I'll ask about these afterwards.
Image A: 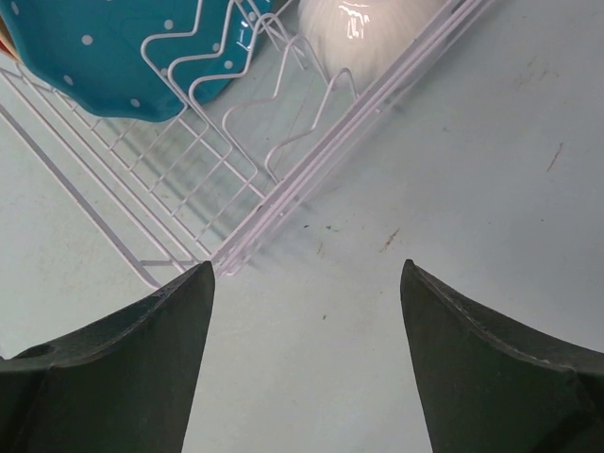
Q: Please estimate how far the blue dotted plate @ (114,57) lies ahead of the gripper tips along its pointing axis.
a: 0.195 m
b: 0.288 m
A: a
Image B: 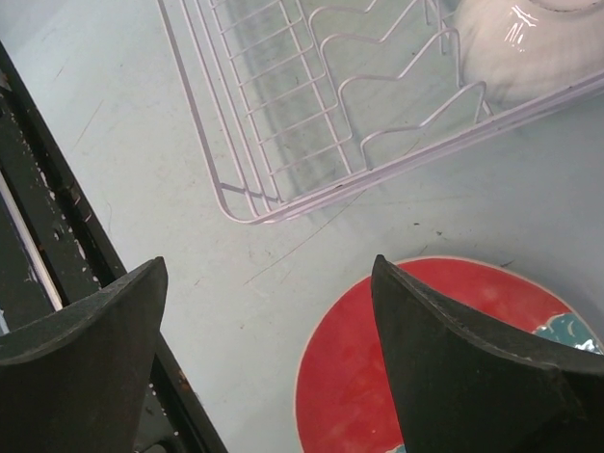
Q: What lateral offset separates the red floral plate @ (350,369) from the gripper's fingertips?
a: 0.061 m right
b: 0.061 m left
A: a
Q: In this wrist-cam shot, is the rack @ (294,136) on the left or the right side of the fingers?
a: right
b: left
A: a
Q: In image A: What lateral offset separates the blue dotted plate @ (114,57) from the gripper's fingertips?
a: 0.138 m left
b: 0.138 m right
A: a
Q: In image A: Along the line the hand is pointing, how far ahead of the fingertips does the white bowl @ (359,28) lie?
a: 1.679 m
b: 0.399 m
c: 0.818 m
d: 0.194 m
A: d
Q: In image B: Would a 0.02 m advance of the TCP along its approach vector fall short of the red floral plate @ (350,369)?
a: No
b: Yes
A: b
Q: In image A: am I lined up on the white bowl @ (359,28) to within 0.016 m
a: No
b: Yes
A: a
